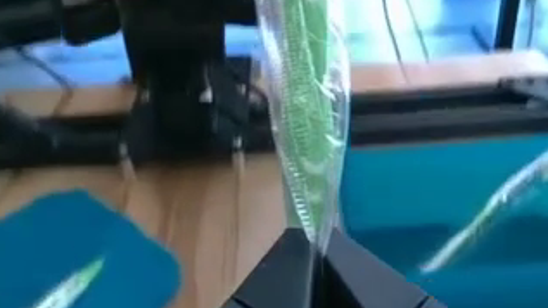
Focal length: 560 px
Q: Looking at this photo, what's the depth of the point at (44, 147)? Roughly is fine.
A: Roughly 21 inches
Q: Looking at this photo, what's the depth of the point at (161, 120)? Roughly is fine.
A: Roughly 21 inches
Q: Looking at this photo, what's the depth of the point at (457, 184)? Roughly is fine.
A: Roughly 17 inches
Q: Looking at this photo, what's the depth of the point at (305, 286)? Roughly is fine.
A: Roughly 3 inches
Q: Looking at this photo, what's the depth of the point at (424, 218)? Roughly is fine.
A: Roughly 17 inches
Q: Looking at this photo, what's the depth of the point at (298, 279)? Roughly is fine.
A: Roughly 3 inches
